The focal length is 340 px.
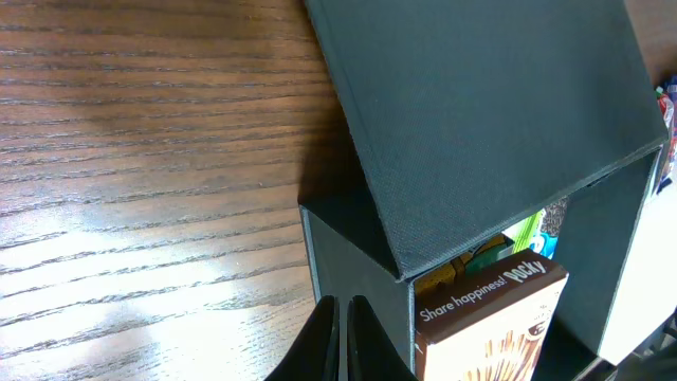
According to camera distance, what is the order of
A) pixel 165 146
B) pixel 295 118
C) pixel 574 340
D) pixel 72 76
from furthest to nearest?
1. pixel 574 340
2. pixel 295 118
3. pixel 165 146
4. pixel 72 76

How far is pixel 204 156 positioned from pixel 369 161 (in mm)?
76

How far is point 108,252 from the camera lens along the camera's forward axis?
0.455 feet

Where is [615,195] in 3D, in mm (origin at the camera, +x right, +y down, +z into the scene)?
(178, 3, 221)

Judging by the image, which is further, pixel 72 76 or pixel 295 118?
pixel 295 118

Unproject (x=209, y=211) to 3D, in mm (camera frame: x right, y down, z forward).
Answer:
(-59, 9, 155)

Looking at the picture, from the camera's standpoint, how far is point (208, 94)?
0.140 meters

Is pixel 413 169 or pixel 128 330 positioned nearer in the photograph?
pixel 413 169

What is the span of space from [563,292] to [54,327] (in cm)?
32.6

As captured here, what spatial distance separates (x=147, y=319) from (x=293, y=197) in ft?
0.286

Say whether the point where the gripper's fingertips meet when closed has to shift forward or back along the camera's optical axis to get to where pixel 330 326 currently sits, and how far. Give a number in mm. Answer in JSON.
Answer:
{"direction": "back", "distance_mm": 21}

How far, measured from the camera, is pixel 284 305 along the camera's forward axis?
0.194 m

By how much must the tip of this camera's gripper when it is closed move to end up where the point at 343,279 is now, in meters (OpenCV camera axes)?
(0.002, 0.008, 0.065)

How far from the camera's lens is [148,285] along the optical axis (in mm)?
151

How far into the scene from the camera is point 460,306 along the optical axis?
0.445 ft

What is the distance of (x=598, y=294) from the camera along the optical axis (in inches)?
9.93

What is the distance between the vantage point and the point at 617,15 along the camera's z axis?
0.183 m

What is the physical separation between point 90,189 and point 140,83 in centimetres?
4.5

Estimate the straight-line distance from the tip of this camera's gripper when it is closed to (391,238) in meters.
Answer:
0.029

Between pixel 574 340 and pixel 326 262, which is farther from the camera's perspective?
pixel 574 340

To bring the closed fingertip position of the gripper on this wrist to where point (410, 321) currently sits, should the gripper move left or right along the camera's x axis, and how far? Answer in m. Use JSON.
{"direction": "right", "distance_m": 0.026}

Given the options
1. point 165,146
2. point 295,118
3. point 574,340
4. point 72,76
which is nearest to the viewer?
point 72,76

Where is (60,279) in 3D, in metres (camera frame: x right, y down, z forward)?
(-0.110, 0.035, 0.133)

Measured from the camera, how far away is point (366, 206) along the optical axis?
0.540 feet

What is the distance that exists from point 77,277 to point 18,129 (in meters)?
0.060

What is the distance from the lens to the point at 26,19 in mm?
107

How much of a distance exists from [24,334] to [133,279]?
41mm
